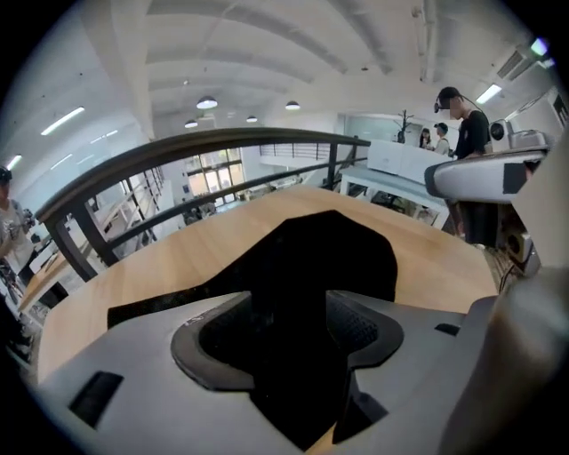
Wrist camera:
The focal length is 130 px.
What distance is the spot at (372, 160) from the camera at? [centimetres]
~95.9 centimetres.
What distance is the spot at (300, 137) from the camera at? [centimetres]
~62.1 centimetres.
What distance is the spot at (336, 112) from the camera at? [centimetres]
~408.6 centimetres.
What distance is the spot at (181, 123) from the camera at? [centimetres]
~374.9 centimetres.
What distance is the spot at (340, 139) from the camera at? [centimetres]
~90.8 centimetres.
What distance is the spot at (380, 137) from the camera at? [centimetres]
~416.2 centimetres.
